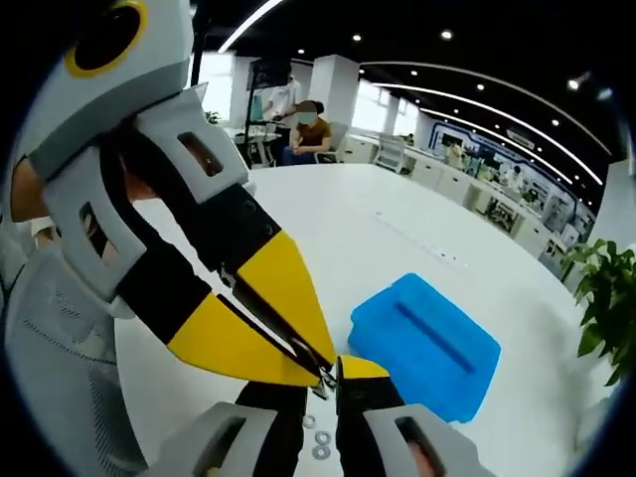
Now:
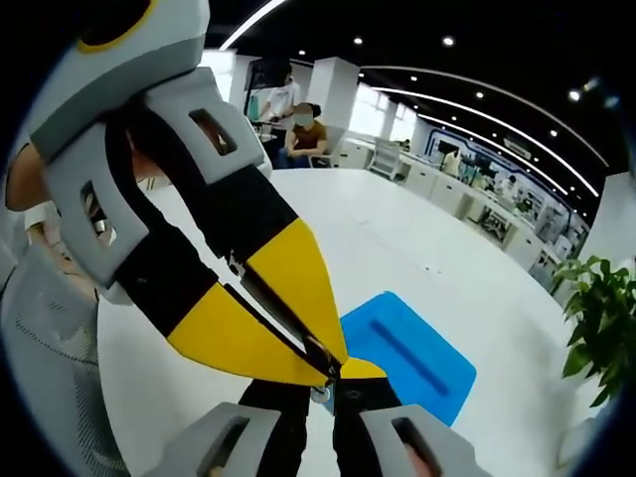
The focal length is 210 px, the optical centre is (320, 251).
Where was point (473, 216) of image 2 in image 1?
[480, 207]
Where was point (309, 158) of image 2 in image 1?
[315, 155]
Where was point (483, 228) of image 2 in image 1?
[490, 219]
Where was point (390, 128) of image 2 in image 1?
[392, 123]
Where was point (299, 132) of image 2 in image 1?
[303, 130]
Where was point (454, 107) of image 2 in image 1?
[456, 100]
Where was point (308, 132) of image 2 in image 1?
[312, 130]
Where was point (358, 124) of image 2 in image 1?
[361, 120]
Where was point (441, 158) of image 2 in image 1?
[445, 151]
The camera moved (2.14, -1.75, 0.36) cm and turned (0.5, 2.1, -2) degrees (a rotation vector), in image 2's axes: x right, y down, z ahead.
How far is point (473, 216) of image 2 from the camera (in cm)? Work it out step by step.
Match in image 1: (480, 207)
Lens distortion: too large to triangulate
Estimated depth ≈ 322.7 cm
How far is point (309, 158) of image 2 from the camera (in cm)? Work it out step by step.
Match in image 1: (315, 155)
Lens distortion: too large to triangulate
Estimated depth ≈ 200.2 cm
